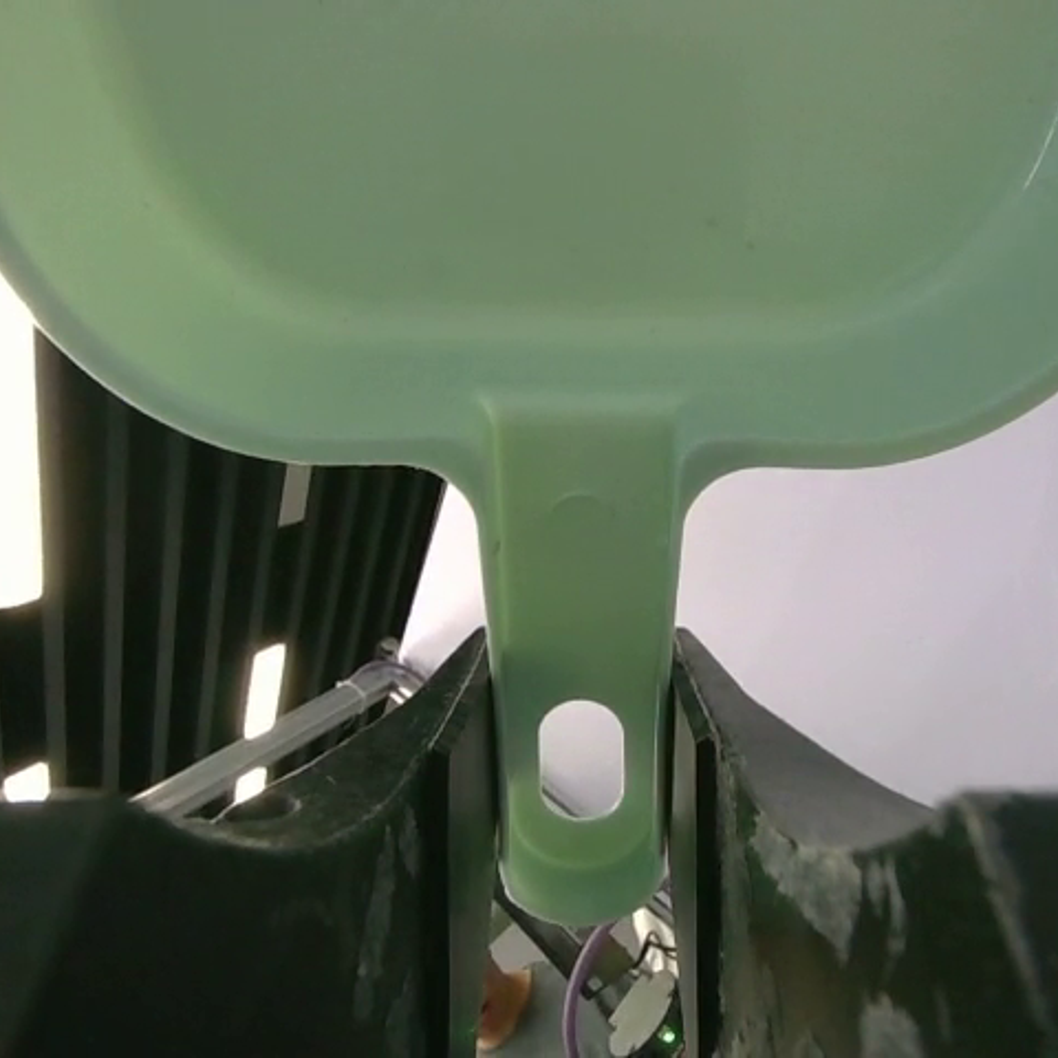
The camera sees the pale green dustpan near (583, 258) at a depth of 12.1 centimeters.
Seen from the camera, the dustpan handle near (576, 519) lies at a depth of 11.2 centimeters.
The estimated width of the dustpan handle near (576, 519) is 2.5 centimeters.
